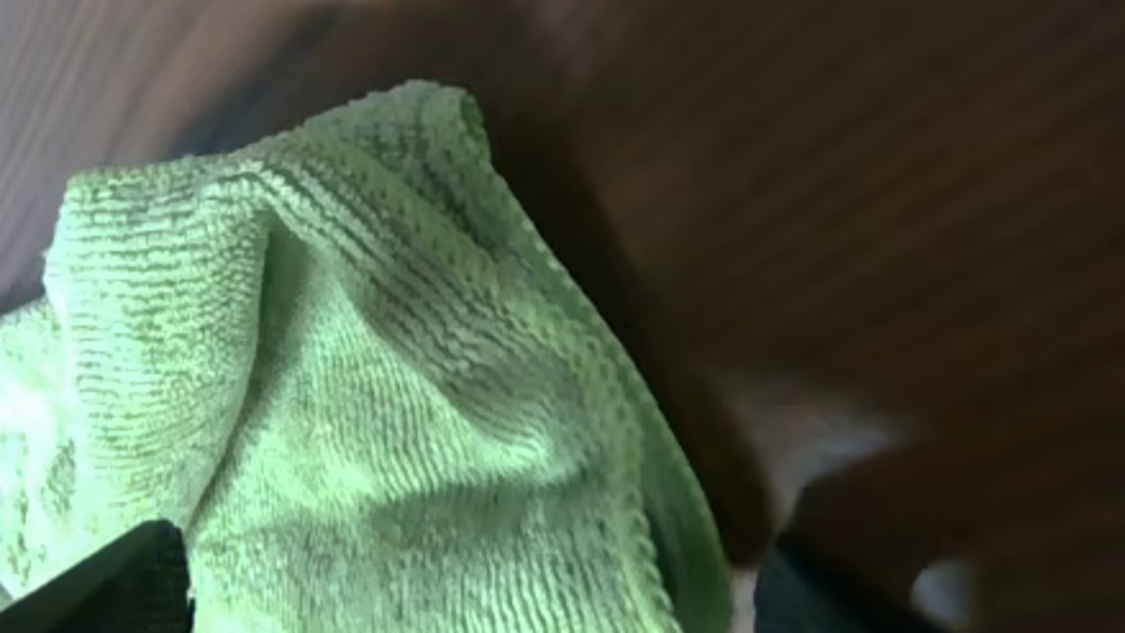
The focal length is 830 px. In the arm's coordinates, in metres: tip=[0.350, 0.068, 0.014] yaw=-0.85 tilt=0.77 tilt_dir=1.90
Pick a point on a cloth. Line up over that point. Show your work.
Cloth: at (313, 370)
Spot straight below the gripper: (537, 554)
Offset right in the picture ≈ -0.046 m
Offset up in the picture ≈ 0.015 m
Picture right, in the arm's axes = (cos(yaw), sin(yaw)) = (cos(-0.85), sin(-0.85)) = (0.660, -0.751)
Picture up, in the arm's axes = (-sin(yaw), cos(yaw)) = (0.751, 0.660)
Move = offset right * picture right + offset up * picture up = -0.046 * (0.660, -0.751) + 0.015 * (0.751, 0.660) = (-0.019, 0.044) m
New position = tip + move = (0.350, 0.068) + (-0.019, 0.044) = (0.331, 0.112) m
Distance to move = sqrt((-0.019)^2 + 0.044^2) = 0.048 m
Lined up before moving (within 0.02 m)? 0.048 >= 0.02, so no
